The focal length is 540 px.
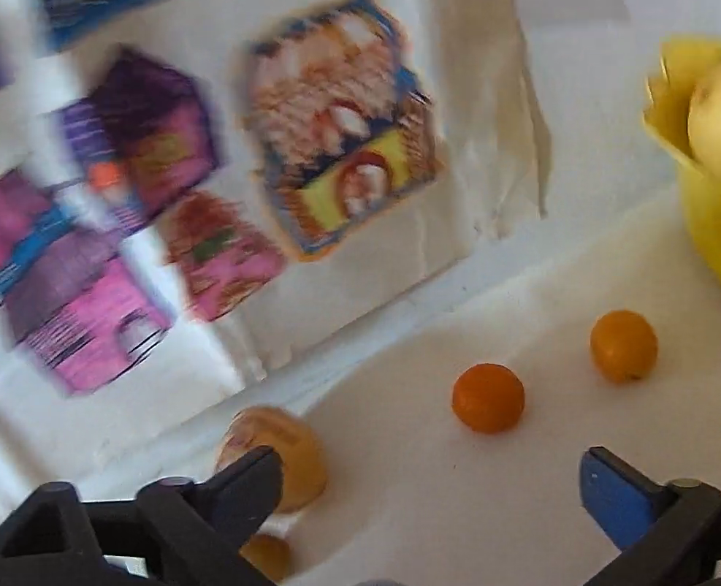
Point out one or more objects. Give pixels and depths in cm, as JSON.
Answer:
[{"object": "melon", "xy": [298, 457], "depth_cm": 23.2}]

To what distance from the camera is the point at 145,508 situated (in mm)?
79

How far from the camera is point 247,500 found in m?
0.113

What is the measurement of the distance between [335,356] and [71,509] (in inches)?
8.85

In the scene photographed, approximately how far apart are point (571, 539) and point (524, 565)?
2.3 centimetres

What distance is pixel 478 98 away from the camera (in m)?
0.241

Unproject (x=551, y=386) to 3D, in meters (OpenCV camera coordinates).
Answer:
(0.093, 0.046, 0.253)

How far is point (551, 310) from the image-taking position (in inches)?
11.20

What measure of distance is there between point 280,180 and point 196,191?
0.116ft

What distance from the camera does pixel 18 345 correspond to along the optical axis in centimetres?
21.8

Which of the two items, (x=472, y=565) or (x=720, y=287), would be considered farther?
(x=720, y=287)

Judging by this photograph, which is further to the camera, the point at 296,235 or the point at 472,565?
the point at 296,235

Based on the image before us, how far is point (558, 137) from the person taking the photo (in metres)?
0.276

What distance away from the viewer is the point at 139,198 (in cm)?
20.5

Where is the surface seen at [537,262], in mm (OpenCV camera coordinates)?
(104, -19, 312)

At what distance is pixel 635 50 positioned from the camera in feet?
0.844

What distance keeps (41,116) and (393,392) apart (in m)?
0.213

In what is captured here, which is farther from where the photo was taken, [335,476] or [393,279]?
[393,279]
